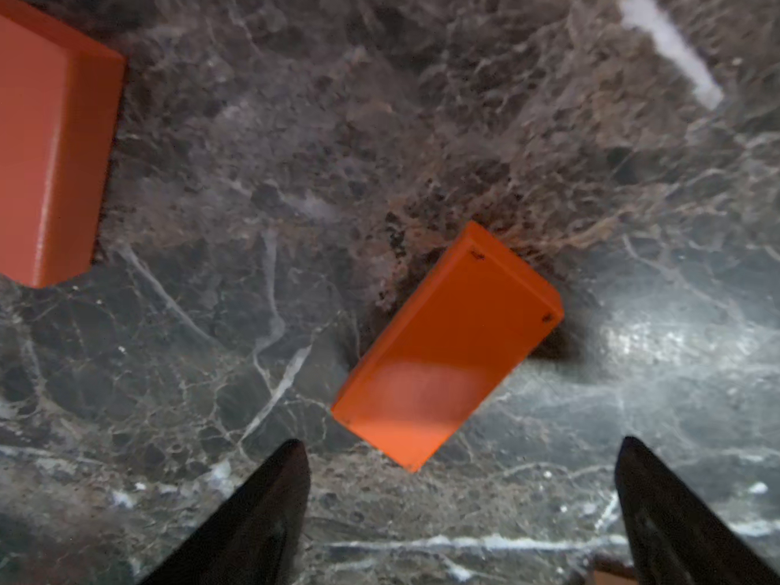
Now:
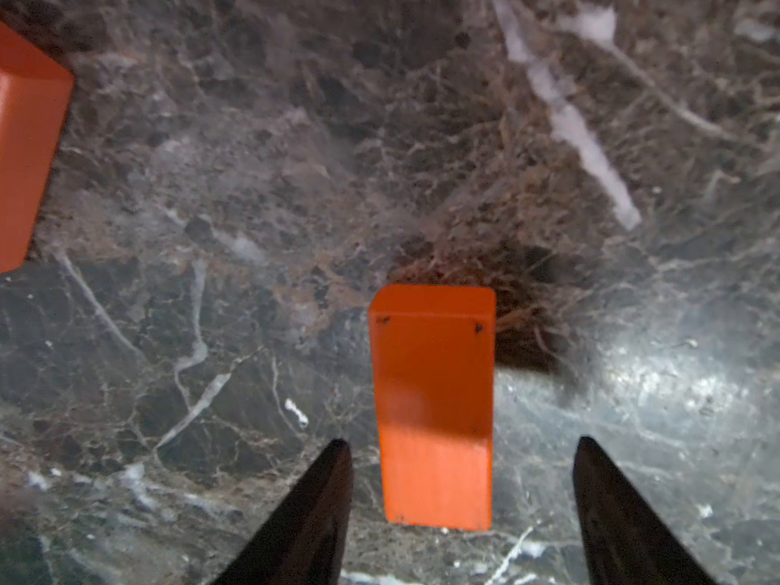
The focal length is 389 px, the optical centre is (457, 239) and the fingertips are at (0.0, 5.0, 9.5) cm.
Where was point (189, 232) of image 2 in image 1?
[256, 201]
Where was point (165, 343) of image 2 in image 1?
[241, 326]
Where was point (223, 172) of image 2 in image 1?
[286, 130]
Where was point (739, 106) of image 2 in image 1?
out of view
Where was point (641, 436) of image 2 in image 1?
[744, 331]
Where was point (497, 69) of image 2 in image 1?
out of view
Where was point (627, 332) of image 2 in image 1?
[720, 222]
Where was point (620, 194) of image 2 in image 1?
[699, 73]
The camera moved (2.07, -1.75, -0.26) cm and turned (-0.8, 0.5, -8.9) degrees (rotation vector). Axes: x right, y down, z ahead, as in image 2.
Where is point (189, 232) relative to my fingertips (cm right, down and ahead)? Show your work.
Match in image 1: (256, 201)
Lens distortion: small
Without the rotation = (256, 201) rotated by (0.8, -0.5, 8.9) degrees = (260, 164)
Parallax in x = 260 - 189 = 71 px
Pixels from centre = 260 - 457 = -197 px
Depth = (focal length · move right - pixels from centre · move ahead) / parallax = (389 · 2.07 - (-197) · (-0.26)) / 71 = (805.23 - 51.22) / 71 = 754.01 / 71 = 10.6 cm
Right of the camera = (x - centre x) · depth / focal length = (189 - 457) · 10.6 / 389 = -7.3 cm
Down from the camera = (y - centre y) · depth / focal length = (232 - 239) · 10.6 / 389 = -0.2 cm
Offset = (right, down, depth) - fingertips = (-7.3, -0.2, 10.6) - (0.0, 5.0, 9.5) = (-7.3, -5.2, 1.1) cm
Between the fingers? no
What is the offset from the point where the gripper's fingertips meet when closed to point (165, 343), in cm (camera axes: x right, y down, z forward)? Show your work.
Match in image 1: (241, 326)
Lens distortion: small
Without the rotation = (241, 326) rotated by (0.8, -0.5, 8.9) degrees = (227, 286)
Parallax in x = 227 - 165 = 62 px
Pixels from centre = 227 - 457 = -230 px
Depth = (focal length · move right - pixels from centre · move ahead) / parallax = (389 · 2.07 - (-230) · (-0.26)) / 62 = (805.23 - 59.8) / 62 = 745.43 / 62 = 12.0 cm
Right of the camera ≈ -9.0 cm
Down from the camera ≈ 3.0 cm
Offset = (right, down, depth) - fingertips = (-9.0, 3.0, 12.0) - (0.0, 5.0, 9.5) = (-9.0, -2.0, 2.5) cm
Between the fingers? no
